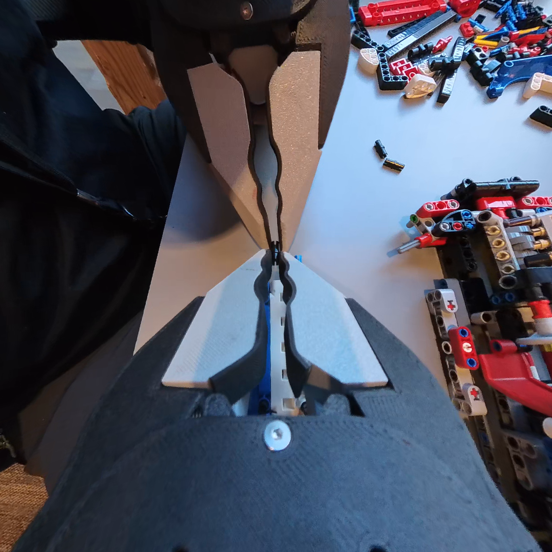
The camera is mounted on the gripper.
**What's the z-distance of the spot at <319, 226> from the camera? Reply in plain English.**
The distance between the lens and the spot at <319, 226> is 7.1 in.

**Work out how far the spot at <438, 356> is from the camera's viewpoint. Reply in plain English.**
The spot at <438, 356> lies at roughly 5.9 in from the camera.

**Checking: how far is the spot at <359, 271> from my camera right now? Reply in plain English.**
From where the picture was taken, the spot at <359, 271> is about 6.6 in away.

